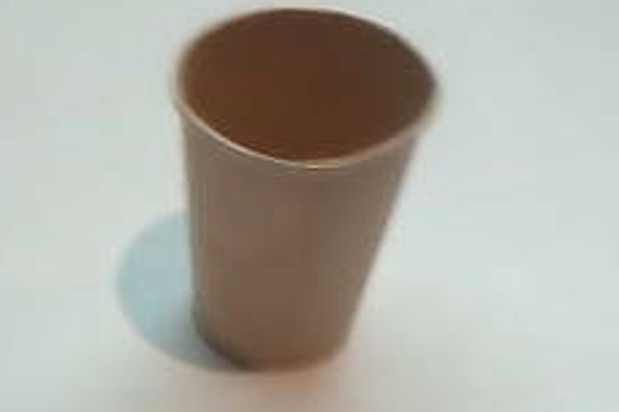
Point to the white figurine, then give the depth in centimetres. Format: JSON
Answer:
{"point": null, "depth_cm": null}
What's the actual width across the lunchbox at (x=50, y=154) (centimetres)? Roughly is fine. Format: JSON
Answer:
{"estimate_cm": null}
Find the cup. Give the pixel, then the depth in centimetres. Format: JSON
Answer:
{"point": [302, 182], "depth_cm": 31}
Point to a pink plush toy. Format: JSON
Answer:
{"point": null}
